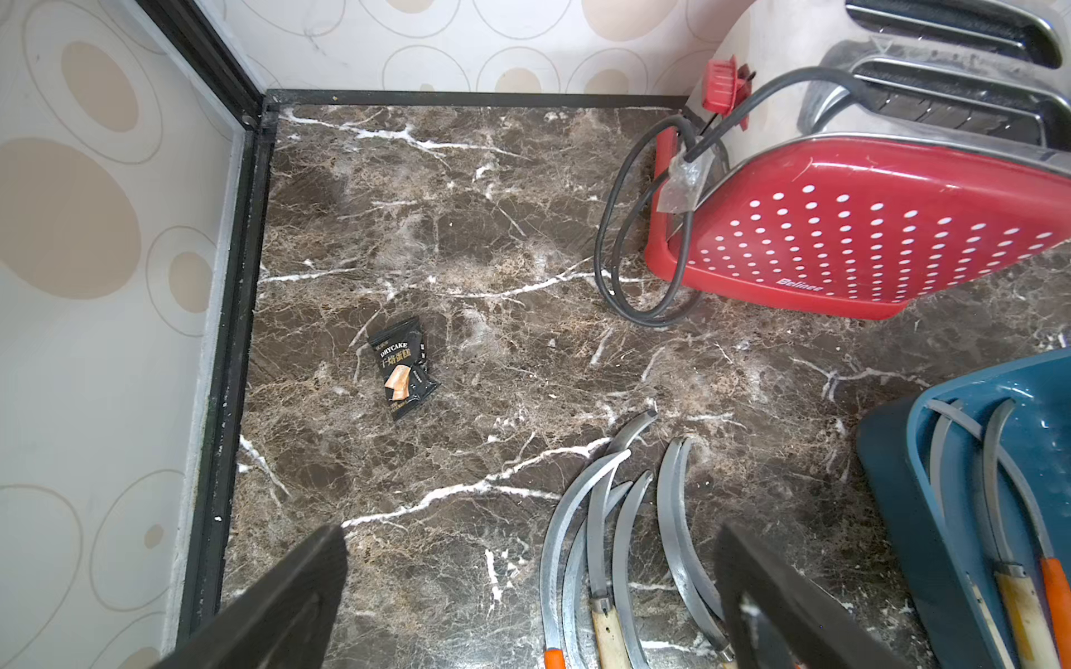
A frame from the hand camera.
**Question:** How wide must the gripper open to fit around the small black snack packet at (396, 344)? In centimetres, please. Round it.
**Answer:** 4 centimetres

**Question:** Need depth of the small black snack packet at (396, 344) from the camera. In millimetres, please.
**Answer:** 350 millimetres

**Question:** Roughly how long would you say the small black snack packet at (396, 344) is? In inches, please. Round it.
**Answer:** 3 inches

